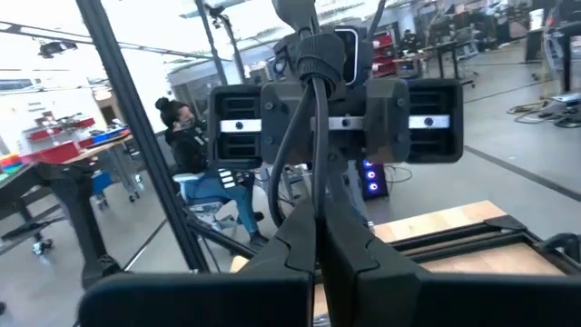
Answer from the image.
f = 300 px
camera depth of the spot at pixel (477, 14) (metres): 5.22
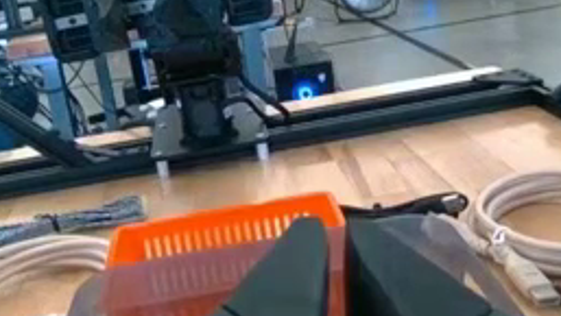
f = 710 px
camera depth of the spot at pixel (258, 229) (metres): 0.48
